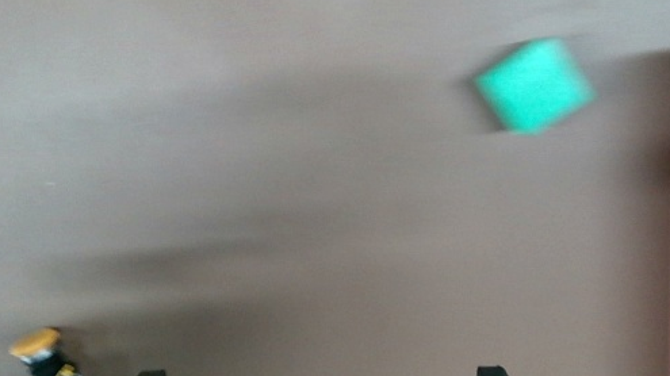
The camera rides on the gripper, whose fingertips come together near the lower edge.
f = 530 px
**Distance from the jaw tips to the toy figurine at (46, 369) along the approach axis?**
28.4 cm

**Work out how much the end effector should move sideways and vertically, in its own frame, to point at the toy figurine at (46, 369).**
left by 26.2 cm, then down by 13.8 cm

